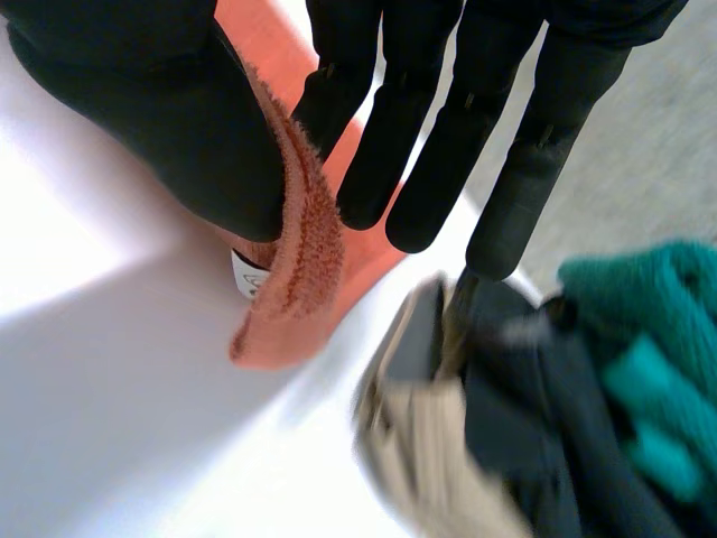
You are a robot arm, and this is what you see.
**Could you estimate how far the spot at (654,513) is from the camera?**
0.181 meters

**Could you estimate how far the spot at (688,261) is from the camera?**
0.177 meters

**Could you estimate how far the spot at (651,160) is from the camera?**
0.515 meters

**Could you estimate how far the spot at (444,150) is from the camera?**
0.133 meters

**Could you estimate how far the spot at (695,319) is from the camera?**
0.171 meters

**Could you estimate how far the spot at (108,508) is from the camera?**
0.151 meters

